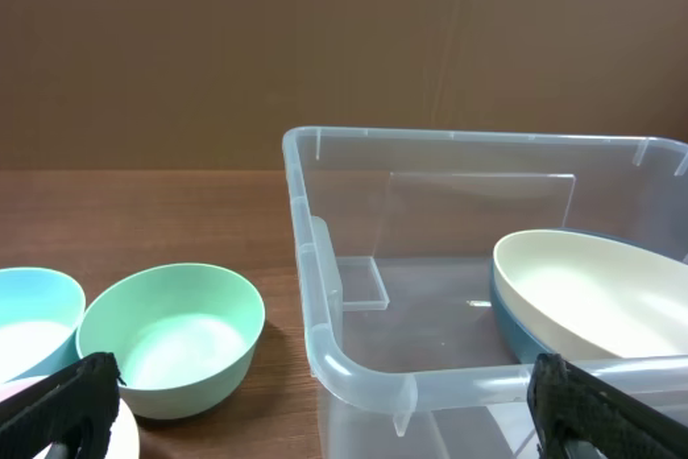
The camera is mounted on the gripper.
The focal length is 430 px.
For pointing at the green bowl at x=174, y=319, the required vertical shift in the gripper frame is down.
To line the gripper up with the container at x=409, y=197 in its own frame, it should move 7.7 cm right and 8.3 cm down.
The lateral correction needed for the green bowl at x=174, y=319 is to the left.
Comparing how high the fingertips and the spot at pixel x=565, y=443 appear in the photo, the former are higher.
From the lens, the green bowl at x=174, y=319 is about 33.9 cm away.
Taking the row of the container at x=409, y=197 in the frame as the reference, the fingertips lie below it.
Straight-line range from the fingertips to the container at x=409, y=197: 32.1 cm.
